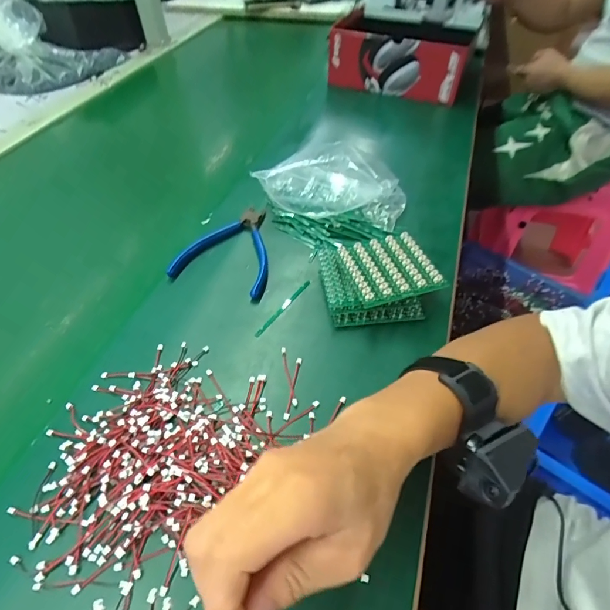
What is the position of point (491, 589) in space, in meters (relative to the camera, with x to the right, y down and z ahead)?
(0.172, 0.262, 0.368)

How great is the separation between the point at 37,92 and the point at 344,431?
93.6cm

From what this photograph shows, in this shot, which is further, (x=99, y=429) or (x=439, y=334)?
(x=439, y=334)

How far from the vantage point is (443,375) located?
271mm

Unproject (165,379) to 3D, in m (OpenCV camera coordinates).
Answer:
(-0.119, 0.063, 0.342)

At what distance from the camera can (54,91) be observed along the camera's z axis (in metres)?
0.797

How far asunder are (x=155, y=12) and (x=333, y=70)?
1.536 feet

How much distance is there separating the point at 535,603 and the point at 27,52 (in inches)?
46.44

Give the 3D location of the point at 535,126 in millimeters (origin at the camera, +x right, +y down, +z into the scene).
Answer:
(599, -463, 1041)

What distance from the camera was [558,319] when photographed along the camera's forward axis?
1.082 ft

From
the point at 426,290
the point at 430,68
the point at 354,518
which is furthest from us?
the point at 430,68

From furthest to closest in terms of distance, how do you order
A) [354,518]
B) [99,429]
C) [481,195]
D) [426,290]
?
[481,195], [426,290], [99,429], [354,518]

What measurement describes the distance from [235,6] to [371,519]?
54.39 inches

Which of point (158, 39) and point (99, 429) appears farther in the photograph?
point (158, 39)

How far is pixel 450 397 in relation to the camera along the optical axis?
26.0 centimetres

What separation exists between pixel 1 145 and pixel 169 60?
54.3 cm

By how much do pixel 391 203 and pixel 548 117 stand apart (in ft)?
2.754

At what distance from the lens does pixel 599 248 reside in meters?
1.159

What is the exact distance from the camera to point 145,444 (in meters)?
0.301

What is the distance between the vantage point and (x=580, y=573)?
1.090 feet

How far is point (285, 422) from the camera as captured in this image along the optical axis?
322mm

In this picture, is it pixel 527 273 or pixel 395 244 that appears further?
pixel 527 273

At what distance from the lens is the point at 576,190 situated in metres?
1.058
